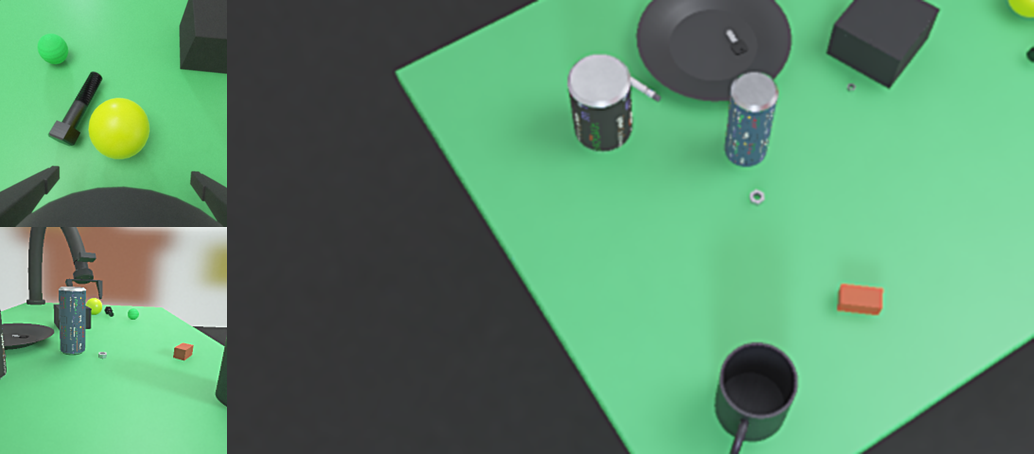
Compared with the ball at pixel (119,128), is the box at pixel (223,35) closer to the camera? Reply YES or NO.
NO

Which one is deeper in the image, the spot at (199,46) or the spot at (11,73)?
The spot at (11,73)

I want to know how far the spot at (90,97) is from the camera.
22.2 centimeters

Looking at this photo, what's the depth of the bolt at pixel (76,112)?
20.6 centimeters

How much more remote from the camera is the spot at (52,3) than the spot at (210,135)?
13.0 centimeters

